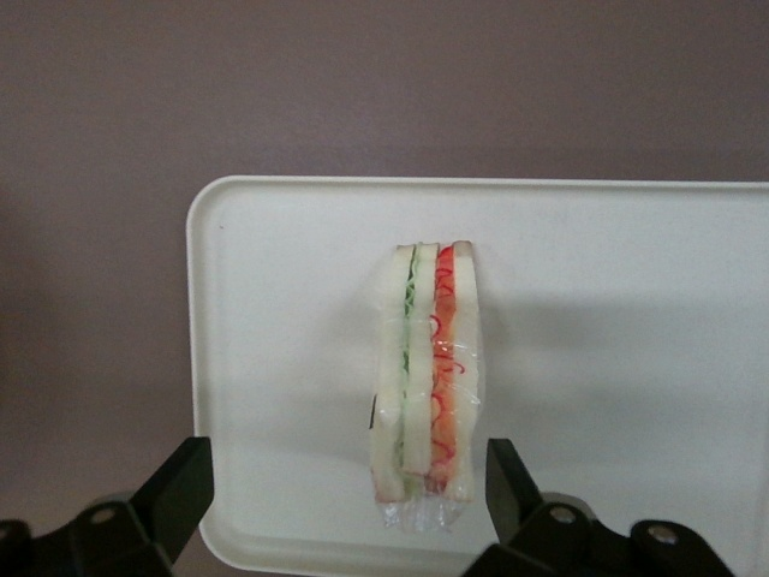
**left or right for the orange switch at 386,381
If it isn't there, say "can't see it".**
can't see it

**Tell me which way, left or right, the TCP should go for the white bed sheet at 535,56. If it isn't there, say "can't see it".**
can't see it

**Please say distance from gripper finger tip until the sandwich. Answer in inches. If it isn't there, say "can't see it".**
3.2 inches

